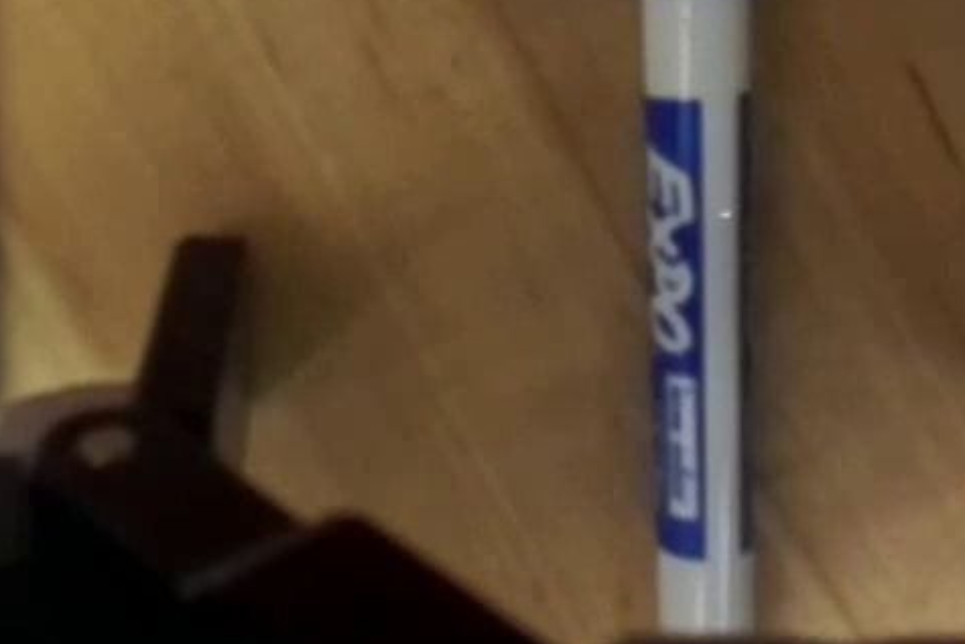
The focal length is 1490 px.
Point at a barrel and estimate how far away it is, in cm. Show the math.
Pixel: (724, 297)
Opposite edges: (643, 95), (746, 95)
Apparent span = 746 − 643 = 103 px
Actual span ≈ 1.1 cm
Distance = focal length × actual span / apparent span = 1490 × 1.1 / 103 = 15.9 cm
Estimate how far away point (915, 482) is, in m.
0.17
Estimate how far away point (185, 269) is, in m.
0.14
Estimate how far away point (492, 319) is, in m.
0.17
